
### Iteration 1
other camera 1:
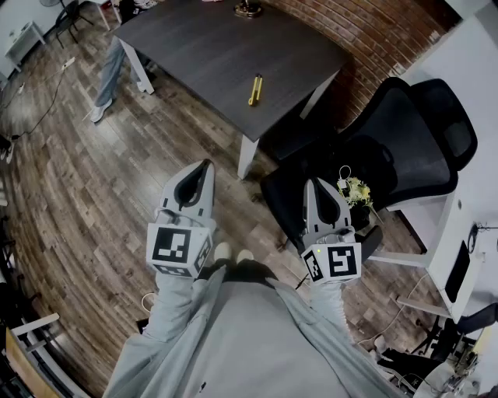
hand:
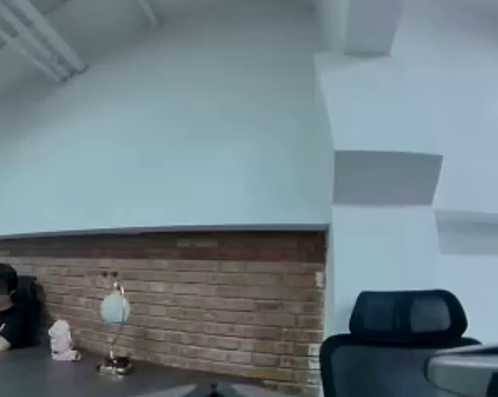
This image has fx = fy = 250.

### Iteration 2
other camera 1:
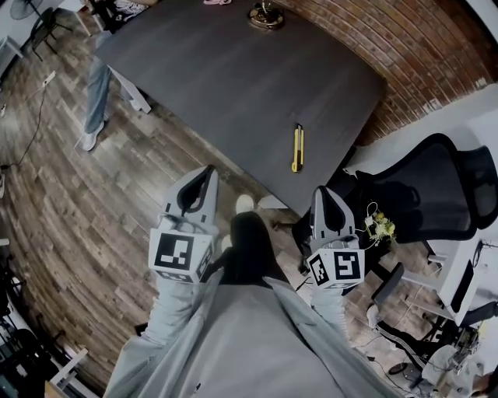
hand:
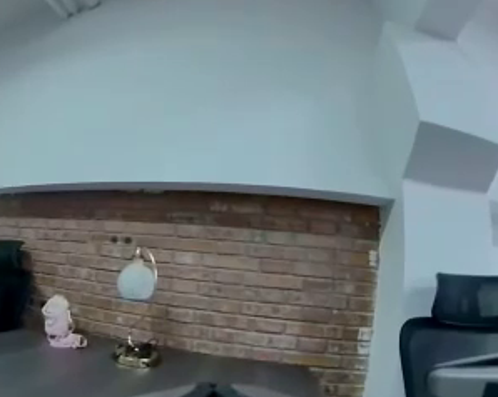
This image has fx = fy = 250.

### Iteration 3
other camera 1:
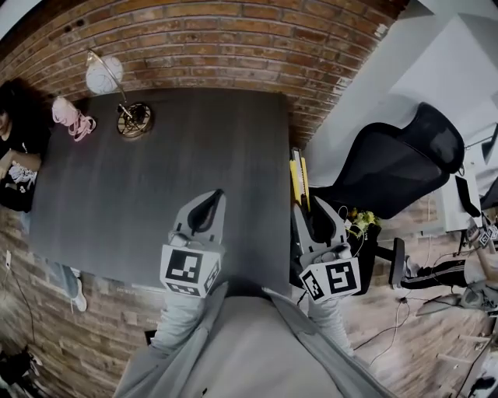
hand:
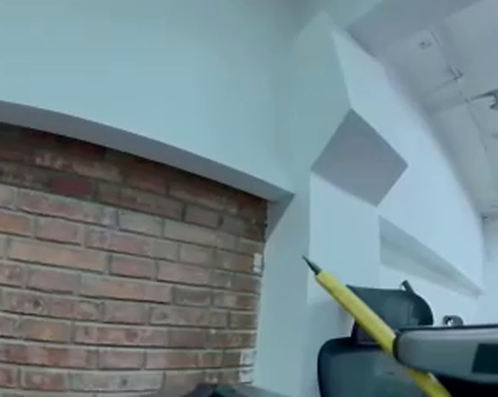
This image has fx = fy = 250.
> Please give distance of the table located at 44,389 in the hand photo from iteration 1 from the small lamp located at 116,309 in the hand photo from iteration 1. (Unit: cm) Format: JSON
{"result_cm": 43.8}
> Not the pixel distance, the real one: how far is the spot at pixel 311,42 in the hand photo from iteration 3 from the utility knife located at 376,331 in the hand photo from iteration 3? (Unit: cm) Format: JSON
{"result_cm": 102.2}
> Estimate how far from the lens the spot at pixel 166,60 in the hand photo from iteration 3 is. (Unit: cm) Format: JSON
{"result_cm": 64.3}
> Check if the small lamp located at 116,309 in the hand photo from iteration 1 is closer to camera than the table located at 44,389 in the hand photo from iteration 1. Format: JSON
{"result": false}
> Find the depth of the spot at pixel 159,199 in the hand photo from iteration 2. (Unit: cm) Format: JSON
{"result_cm": 107.1}
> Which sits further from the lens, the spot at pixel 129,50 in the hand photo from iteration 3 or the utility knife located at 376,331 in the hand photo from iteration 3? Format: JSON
{"result": "spot at pixel 129,50 in the hand photo from iteration 3"}
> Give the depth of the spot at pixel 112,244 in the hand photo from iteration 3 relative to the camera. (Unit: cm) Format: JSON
{"result_cm": 55.3}
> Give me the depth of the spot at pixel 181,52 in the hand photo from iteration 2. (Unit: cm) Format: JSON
{"result_cm": 118.0}
